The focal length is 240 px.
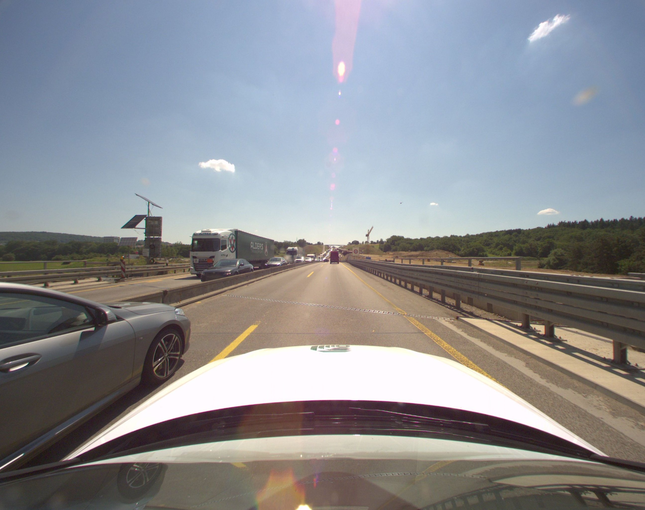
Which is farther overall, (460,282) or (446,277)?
(446,277)

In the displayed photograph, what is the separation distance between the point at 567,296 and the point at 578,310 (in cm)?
23

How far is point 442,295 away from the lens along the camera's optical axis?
26.7 feet

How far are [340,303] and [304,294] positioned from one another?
2.43 meters

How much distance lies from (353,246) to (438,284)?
35.2 metres

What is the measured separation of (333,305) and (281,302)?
1.80m

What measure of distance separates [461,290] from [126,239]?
25663 mm

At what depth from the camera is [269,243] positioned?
31.9 m

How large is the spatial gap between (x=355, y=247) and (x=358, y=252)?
3.21ft

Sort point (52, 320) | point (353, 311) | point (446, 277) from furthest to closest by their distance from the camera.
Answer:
point (446, 277) → point (353, 311) → point (52, 320)

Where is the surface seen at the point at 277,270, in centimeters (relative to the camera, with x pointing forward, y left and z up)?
(2077, 428, -146)

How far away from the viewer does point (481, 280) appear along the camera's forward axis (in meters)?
5.72

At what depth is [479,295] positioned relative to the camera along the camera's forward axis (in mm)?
5696

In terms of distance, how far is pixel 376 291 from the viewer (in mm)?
10235

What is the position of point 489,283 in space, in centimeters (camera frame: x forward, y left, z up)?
(532, -359, -65)

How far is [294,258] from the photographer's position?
56.0 meters

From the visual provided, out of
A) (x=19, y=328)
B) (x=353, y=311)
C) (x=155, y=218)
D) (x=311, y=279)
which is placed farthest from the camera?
(x=155, y=218)

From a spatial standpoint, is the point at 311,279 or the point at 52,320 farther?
the point at 311,279

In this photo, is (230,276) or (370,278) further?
(370,278)

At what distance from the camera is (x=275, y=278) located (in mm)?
16596

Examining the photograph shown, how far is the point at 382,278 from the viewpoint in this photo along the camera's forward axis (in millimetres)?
16650

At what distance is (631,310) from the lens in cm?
280

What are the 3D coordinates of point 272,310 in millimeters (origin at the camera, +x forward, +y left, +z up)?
(6770, 1537, -1566)
